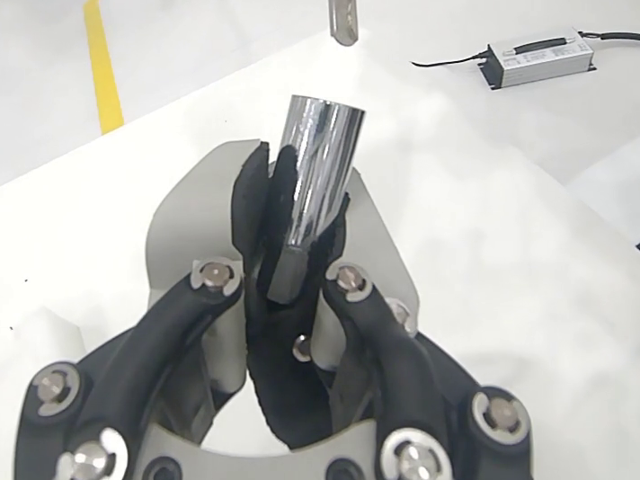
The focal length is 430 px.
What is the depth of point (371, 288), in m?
0.089
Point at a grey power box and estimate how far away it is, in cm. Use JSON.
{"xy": [546, 55], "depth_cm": 120.9}
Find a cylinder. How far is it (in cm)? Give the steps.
Position in the image: (322, 130)
Endpoints: (281, 303), (329, 101)
Apparent span = √((329 - 281)² + (303 - 101)²) = 208 px
Real span ≈ 5.1 cm
Distance = focal length · real span / apparent span = 430 · 5.1 / 208 = 10.5 cm
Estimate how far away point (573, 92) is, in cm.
117.7
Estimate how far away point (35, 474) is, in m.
0.063
